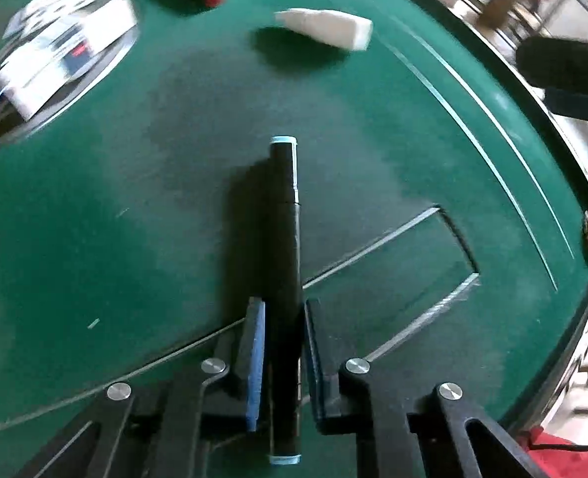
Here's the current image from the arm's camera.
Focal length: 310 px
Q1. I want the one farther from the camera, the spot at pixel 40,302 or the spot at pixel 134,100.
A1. the spot at pixel 134,100

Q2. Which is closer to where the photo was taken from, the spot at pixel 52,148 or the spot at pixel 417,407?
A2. the spot at pixel 417,407

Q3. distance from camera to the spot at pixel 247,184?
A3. about 14.6 centimetres

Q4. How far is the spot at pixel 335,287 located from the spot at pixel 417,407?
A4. about 7.4 centimetres

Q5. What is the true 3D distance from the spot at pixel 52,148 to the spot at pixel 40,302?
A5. about 9.2 centimetres

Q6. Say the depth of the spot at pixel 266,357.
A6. about 11.4 centimetres

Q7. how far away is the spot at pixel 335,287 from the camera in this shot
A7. about 13.7 centimetres

